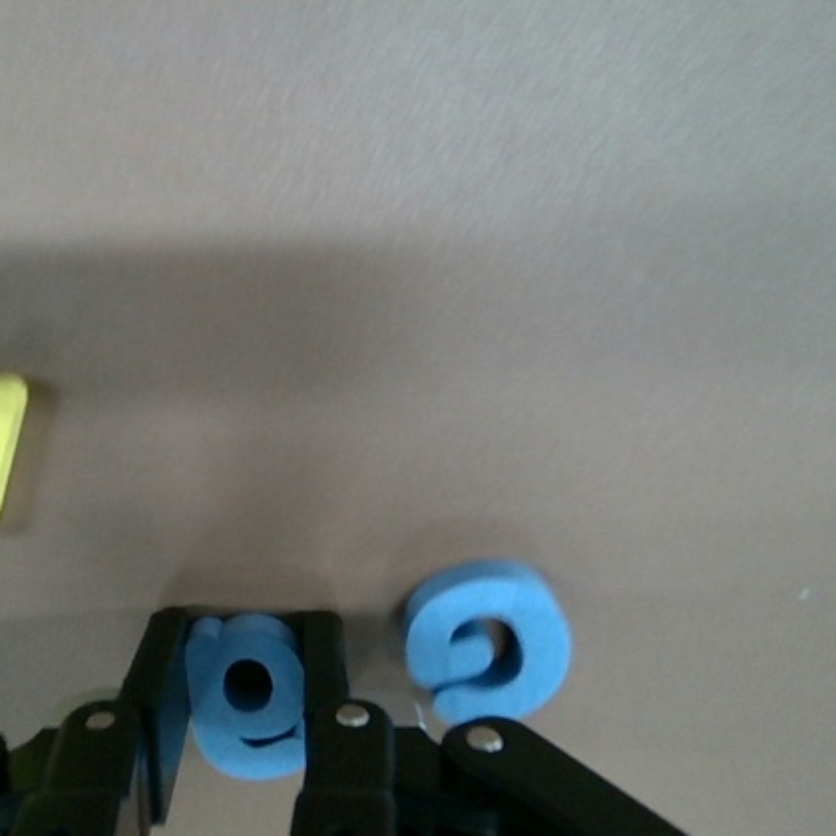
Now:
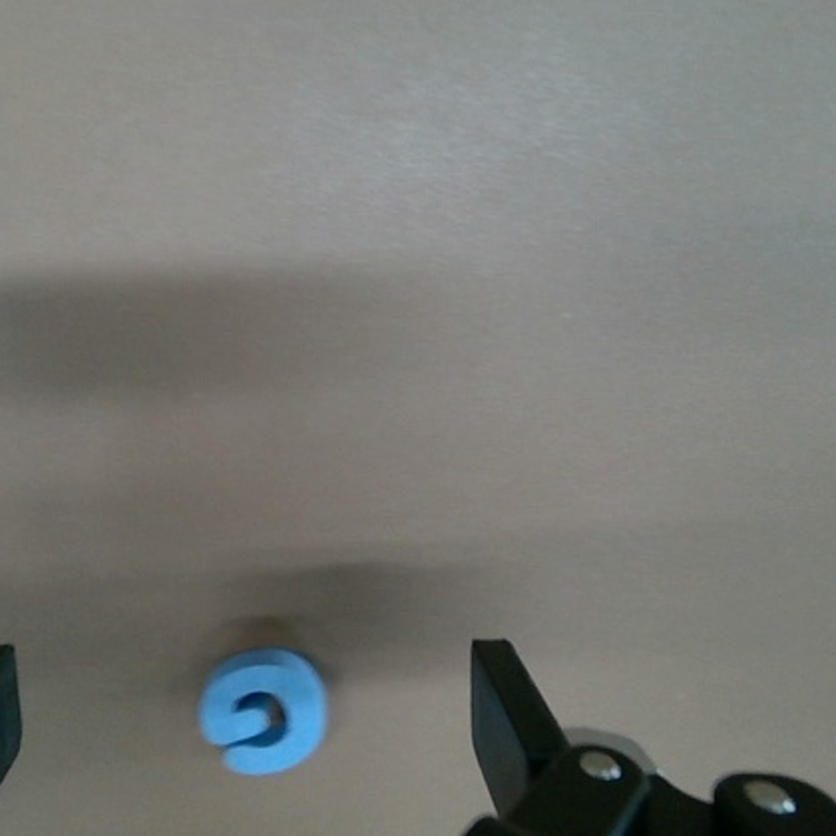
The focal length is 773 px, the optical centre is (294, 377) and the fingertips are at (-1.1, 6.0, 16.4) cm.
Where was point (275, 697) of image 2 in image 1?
[502, 625]
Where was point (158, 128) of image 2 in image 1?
out of view
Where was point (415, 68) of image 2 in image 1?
out of view
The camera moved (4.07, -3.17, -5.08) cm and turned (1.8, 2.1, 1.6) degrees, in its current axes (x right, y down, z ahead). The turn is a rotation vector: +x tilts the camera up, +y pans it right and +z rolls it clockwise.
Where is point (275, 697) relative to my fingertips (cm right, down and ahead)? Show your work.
Same point in image 1: (502, 625)
Lens distortion: small
With the camera's turn undone = (502, 625) rotated by (-1.8, -2.1, -1.6) degrees = (481, 644)
Shift in x = 481 - 275 = 206 px
Pixels from centre = 481 - 294 = 187 px
Depth = (focal length * move right - pixels from centre * move ahead) / shift = (773 * 4.07 - 187 * (-5.08)) / 206 = (3146.11 - (-949.96)) / 206 = 4096.07 / 206 = 19.9 cm
Right of the camera = (x - centre x) * depth / focal length = (275 - 294) * 19.9 / 773 = -0.5 cm
Down from the camera = (y - centre y) * depth / focal length = (697 - 377) * 19.9 / 773 = 8.2 cm
Offset = (right, down, depth) - fingertips = (-0.5, 8.2, 19.9) - (-1.1, 6.0, 16.4) = (0.6, 2.2, 3.5) cm
Between the fingers? no
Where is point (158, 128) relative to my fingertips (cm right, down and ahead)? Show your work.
Same point in image 1: out of view, so can't triangulate
Depth ≈ 17.7 cm
Right of the camera = (x - centre x) * depth / focal length = (158 - 294) * 17.7 / 773 = -3.1 cm
Down from the camera = (y - centre y) * depth / focal length = (128 - 377) * 17.7 / 773 = -5.7 cm
Offset = (right, down, depth) - fingertips = (-3.1, -5.7, 17.7) - (-1.1, 6.0, 16.4) = (-2.0, -11.7, 1.3) cm
Between the fingers? no
